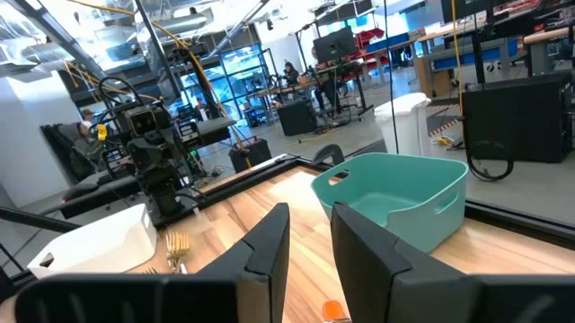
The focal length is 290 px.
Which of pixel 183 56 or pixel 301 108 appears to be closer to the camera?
pixel 183 56

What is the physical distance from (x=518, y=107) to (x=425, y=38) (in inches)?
97.25

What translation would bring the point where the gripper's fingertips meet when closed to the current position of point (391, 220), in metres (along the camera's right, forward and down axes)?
(0.110, 0.225, 0.047)

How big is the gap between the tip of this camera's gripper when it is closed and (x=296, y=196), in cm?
53.7

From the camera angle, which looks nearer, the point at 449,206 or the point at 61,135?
the point at 449,206

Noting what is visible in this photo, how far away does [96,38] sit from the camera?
4.278 metres

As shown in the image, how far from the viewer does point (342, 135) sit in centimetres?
396.6

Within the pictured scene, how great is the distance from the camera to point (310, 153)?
3706mm

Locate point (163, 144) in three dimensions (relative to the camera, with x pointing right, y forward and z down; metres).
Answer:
(-0.235, 0.555, -0.036)

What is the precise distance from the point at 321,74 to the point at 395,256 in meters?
4.557

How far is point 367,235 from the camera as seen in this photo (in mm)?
78

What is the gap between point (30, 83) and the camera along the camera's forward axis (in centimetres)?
422.4

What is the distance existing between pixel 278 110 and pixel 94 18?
2989mm

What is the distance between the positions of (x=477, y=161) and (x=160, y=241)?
2309 mm

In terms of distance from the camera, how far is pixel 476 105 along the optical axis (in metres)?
2.037

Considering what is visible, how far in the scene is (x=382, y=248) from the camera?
71 millimetres

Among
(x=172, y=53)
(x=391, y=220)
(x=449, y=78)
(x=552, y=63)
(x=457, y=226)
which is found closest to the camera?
(x=391, y=220)

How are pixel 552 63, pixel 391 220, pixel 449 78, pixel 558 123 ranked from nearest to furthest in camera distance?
pixel 391 220 → pixel 558 123 → pixel 552 63 → pixel 449 78

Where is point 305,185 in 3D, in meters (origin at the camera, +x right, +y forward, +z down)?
(0.045, 0.695, 0.052)

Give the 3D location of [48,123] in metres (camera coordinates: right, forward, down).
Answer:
(-3.597, 4.363, -0.609)

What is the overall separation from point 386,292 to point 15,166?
570.7 cm

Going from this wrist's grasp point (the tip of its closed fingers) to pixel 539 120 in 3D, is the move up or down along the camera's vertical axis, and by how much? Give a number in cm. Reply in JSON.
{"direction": "up", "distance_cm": 29.2}

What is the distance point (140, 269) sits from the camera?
1.786ft

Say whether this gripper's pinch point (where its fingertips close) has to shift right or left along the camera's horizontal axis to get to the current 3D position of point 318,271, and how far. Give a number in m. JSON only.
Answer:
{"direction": "right", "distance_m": 0.033}

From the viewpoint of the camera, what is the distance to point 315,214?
1.774 ft

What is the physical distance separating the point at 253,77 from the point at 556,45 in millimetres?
3989

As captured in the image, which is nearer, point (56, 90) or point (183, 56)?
point (183, 56)
